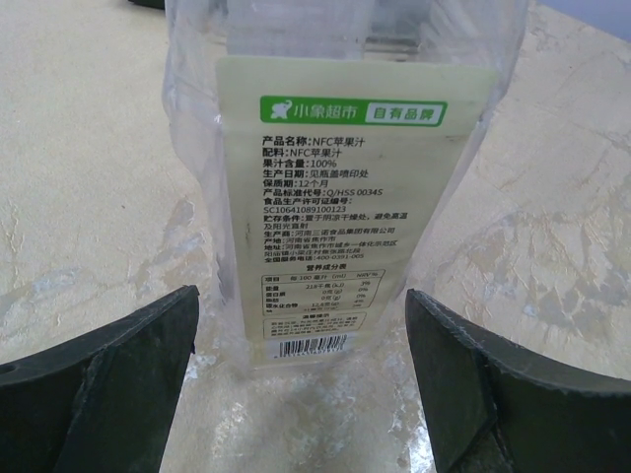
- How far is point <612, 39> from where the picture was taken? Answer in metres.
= 0.466
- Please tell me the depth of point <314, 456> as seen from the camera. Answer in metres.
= 0.178
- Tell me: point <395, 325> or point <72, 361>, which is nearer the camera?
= point <72, 361>
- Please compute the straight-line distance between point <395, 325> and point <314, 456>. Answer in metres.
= 0.081
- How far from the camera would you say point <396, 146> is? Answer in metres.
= 0.085
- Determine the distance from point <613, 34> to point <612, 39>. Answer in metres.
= 0.017
